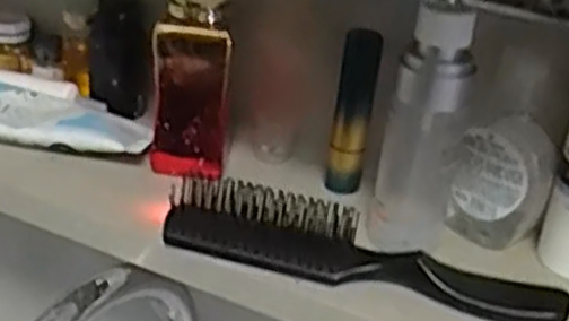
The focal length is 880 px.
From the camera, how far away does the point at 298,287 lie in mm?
360

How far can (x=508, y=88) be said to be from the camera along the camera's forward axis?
37.8cm

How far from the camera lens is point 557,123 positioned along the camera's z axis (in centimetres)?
37.9

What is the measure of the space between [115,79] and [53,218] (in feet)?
0.342

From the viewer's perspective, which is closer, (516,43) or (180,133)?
(516,43)

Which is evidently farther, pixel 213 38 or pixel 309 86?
pixel 309 86

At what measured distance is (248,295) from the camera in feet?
1.214

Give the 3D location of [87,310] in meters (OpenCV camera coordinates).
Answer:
(-0.084, 0.063, 0.369)

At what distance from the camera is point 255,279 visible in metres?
0.366

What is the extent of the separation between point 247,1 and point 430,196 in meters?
0.129

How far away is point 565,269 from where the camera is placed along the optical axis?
38.2 cm

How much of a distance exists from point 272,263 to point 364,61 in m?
0.107

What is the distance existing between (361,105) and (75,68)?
17.3cm

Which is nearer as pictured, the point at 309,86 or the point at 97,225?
the point at 97,225

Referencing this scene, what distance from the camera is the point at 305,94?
452mm

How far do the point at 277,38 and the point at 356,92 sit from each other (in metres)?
0.053

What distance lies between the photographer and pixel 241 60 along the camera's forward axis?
0.438 m

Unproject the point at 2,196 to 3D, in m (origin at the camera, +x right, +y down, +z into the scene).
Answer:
(-0.135, 0.017, 0.419)

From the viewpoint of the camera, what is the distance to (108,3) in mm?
464

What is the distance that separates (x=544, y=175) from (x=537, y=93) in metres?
0.036

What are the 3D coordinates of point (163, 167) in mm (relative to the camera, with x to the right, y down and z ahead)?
(-59, 4, 429)
